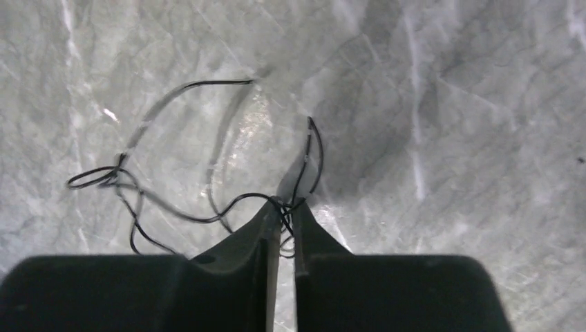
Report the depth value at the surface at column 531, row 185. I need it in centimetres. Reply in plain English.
The camera sees the surface at column 531, row 185 at a depth of 13.3 centimetres.
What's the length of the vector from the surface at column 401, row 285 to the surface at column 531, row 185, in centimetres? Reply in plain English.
The vector from the surface at column 401, row 285 to the surface at column 531, row 185 has a length of 13.8 centimetres.
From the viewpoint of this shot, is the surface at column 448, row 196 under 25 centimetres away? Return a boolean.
True
